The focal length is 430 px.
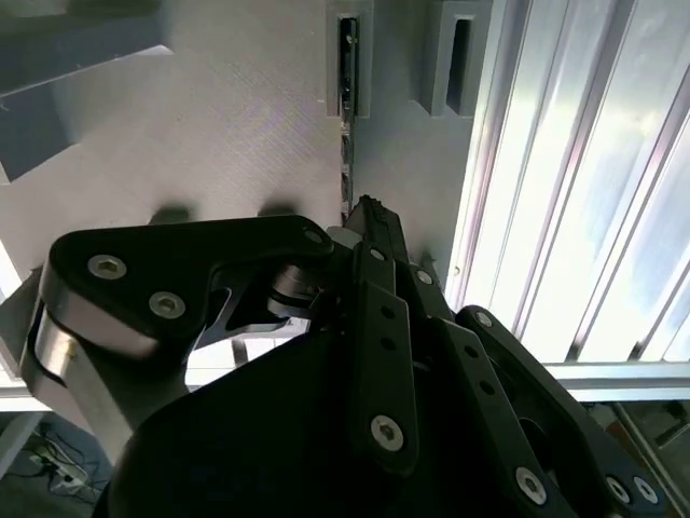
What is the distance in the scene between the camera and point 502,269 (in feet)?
0.717

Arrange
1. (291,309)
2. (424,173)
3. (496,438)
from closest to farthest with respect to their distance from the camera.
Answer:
(496,438)
(291,309)
(424,173)

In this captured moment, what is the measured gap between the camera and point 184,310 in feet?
0.254

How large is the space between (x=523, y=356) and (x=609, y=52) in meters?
0.131

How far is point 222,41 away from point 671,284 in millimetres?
250

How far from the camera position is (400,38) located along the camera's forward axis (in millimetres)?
154

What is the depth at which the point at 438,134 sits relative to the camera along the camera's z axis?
17.3 cm

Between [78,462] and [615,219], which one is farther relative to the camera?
[78,462]

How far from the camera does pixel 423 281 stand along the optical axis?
4.97 inches

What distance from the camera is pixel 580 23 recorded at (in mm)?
158

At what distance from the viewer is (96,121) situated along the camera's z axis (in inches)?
6.48

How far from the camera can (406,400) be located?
7.4 cm

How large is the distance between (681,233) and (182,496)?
24.9cm

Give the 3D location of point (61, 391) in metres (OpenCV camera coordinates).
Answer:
(-0.056, 0.027, 0.084)

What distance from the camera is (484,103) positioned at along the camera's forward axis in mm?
173

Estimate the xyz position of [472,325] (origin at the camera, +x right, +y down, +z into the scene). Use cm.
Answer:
(3.6, 1.9, 11.9)

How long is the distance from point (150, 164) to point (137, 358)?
0.406 feet

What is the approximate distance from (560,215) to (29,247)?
248 mm

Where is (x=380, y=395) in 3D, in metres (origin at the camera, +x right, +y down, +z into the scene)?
(0.006, 0.024, 0.072)

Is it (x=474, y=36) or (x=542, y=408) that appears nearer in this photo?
(x=542, y=408)

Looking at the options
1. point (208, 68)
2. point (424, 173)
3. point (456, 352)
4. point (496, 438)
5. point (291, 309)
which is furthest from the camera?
point (424, 173)

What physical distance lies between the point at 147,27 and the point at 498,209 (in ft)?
0.529

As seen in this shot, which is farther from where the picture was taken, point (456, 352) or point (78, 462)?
point (78, 462)
